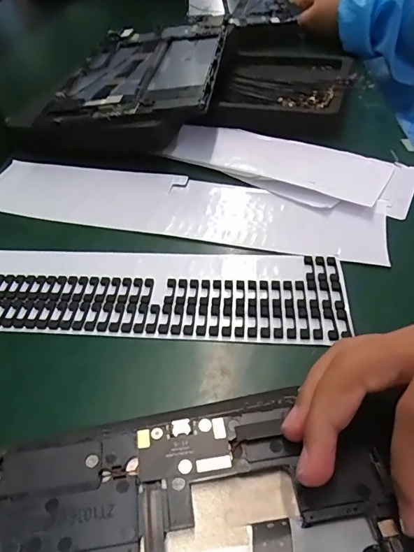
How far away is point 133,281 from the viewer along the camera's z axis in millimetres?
256

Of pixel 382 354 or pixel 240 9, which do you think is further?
pixel 240 9

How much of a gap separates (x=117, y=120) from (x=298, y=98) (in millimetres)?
176

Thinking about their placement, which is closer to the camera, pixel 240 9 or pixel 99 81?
pixel 99 81

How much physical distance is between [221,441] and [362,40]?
1.671 feet

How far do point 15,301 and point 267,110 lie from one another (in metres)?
0.262

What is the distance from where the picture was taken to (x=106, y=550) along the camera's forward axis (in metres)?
0.144

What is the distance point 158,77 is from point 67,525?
0.380m

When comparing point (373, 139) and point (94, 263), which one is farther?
point (373, 139)

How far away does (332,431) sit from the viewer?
0.149 meters

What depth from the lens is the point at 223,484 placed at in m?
0.159

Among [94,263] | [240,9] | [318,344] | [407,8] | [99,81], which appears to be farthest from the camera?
[240,9]

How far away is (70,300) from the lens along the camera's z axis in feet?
0.811

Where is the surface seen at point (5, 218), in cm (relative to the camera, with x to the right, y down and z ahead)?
(-15.0, -4.3, 31.2)

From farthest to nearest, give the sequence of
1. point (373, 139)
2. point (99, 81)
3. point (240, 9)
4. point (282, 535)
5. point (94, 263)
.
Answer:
point (240, 9), point (99, 81), point (373, 139), point (94, 263), point (282, 535)

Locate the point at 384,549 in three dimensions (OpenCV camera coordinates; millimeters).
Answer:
(60, 93, 142)

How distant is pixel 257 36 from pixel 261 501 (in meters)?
0.535

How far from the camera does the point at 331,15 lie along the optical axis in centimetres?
50.5

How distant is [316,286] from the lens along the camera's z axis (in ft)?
0.802

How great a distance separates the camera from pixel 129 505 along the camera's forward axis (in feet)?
0.503

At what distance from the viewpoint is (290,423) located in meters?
0.162

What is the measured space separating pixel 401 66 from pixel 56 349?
519mm

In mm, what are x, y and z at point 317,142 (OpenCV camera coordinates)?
(95, -114, 359)
